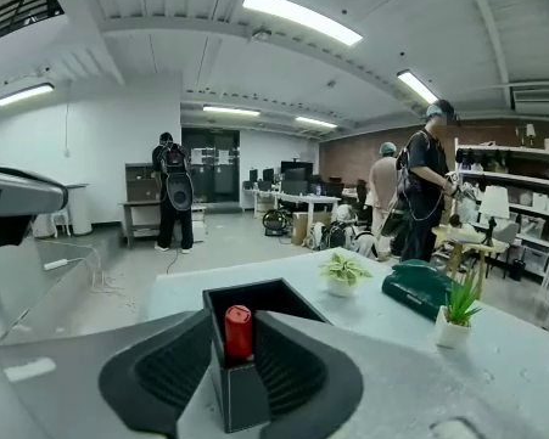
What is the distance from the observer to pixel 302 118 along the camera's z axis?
402.4 cm

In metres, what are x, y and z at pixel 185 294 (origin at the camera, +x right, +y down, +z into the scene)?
(-0.170, 0.151, 0.316)

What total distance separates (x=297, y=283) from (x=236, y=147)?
16.992 ft

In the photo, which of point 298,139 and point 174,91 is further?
point 298,139

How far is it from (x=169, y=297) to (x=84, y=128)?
346.3 cm

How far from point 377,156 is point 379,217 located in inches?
103.62

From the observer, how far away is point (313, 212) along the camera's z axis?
9.772 feet

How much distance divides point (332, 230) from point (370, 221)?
1.815 metres

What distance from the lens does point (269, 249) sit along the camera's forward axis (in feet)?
8.952

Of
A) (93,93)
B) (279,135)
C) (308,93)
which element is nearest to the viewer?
(93,93)

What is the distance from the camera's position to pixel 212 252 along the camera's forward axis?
2.455 meters

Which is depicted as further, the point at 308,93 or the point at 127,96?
the point at 308,93

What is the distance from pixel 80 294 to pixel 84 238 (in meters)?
1.048

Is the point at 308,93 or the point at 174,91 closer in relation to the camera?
the point at 174,91

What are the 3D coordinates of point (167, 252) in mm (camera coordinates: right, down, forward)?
(-1465, 463, 2232)

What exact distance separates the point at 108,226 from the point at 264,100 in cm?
400.7

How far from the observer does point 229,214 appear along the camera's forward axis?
198.81 inches

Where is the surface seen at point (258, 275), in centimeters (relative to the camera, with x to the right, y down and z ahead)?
(-3.6, 13.7, 43.9)

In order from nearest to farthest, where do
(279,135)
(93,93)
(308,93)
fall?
(93,93), (308,93), (279,135)

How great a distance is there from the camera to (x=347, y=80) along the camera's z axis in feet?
9.124

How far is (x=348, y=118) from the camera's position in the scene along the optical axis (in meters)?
4.550

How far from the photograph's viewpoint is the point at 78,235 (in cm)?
162.3

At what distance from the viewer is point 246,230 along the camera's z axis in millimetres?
3607
